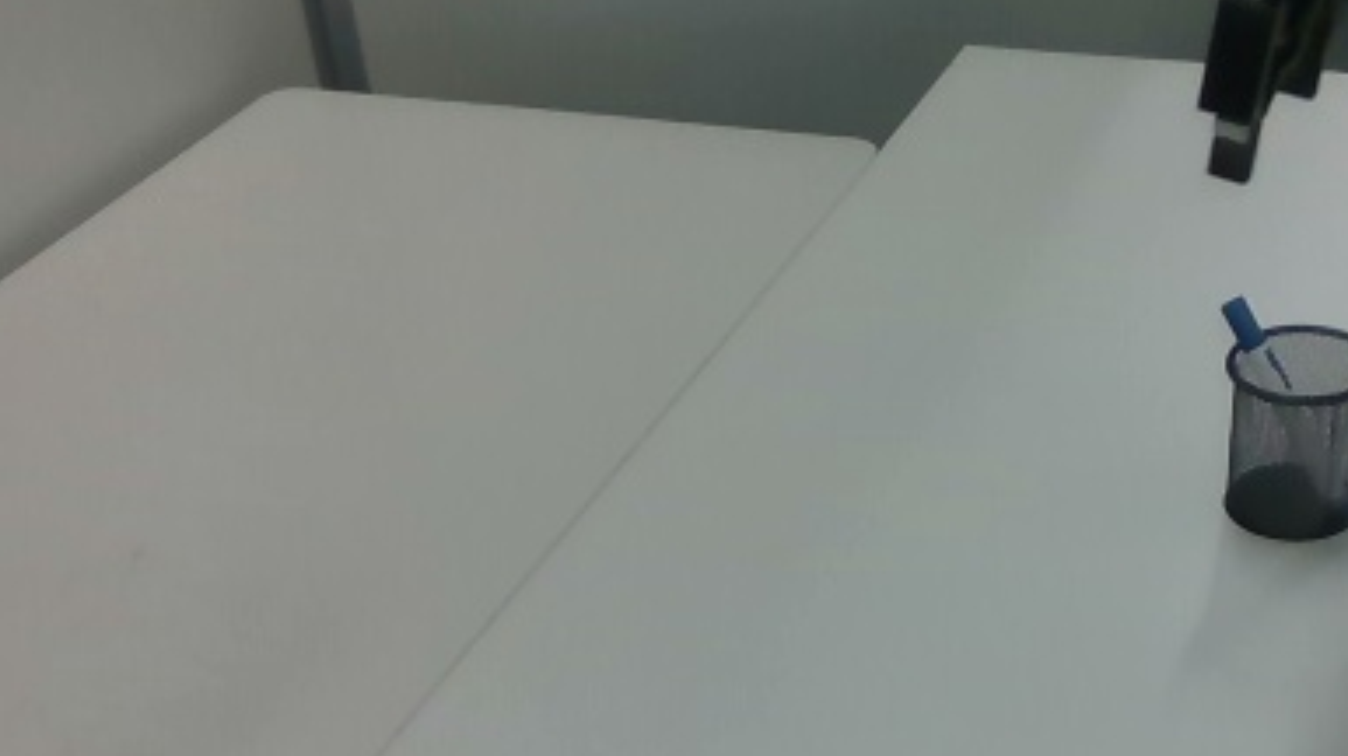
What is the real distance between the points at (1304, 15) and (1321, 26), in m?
0.083
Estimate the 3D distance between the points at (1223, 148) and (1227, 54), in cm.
5.8
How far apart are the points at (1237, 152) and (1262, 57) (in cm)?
6.0
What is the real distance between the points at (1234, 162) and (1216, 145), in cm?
1.2
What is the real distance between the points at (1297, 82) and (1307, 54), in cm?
1.7
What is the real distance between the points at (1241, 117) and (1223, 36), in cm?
3.8
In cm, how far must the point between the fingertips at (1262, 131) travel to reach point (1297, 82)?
4.4
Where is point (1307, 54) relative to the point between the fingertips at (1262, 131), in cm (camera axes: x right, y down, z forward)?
2.5, -4.1, 1.0
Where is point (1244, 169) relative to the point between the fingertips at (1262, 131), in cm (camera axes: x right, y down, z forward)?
-1.6, 2.8, -3.9
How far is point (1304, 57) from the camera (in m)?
1.080
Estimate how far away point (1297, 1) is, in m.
0.984
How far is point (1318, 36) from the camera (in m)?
1.069
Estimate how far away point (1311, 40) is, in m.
1.072
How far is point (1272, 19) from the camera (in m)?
0.955
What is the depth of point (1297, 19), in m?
0.990
